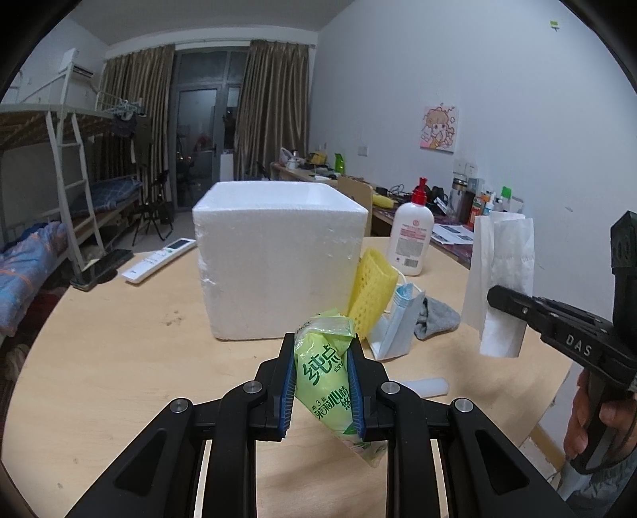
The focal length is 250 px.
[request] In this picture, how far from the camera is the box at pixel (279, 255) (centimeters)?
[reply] It's 23.5 cm away.
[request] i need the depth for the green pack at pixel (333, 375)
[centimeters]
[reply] 9.6 cm.
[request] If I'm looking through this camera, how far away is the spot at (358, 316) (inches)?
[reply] That's 10.7 in.
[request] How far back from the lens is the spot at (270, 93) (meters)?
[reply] That's 2.725 m.
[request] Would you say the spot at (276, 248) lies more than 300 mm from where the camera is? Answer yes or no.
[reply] No
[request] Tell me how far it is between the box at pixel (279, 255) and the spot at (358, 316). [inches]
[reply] They're about 4.4 in apart.
